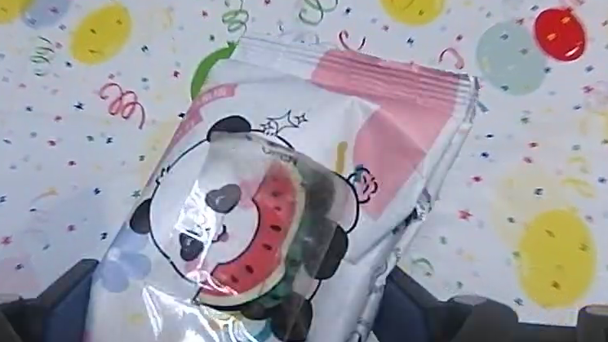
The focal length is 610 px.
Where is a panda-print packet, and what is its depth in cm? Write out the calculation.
Location: (277, 212)
Edges: (137, 203), (379, 295)
Apparent span = √((379 − 137)² + (295 − 203)²) = 259 px
Physical span ≈ 5.6 cm
Distance from the camera = focal length × physical span ÷ apparent span = 610 × 5.6 ÷ 259 = 13.2 cm
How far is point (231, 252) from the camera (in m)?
0.124
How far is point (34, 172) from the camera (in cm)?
31.4
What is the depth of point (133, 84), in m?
0.335
